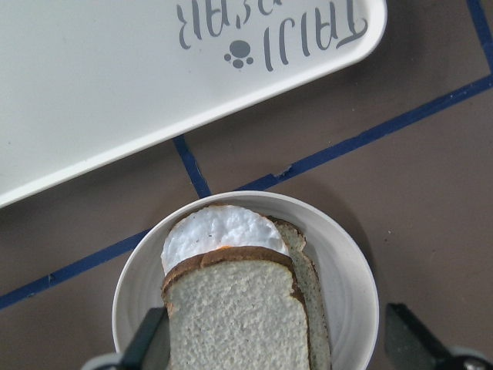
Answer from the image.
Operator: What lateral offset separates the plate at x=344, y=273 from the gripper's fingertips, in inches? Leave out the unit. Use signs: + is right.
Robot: 2.5
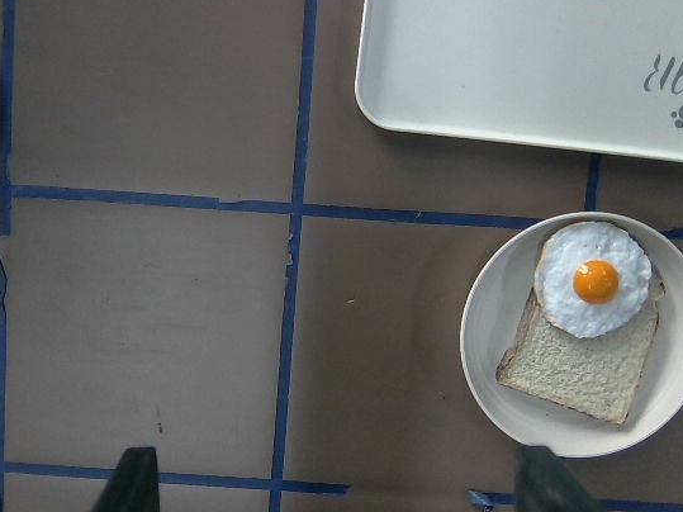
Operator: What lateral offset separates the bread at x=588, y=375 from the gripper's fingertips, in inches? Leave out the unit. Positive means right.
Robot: 9.1
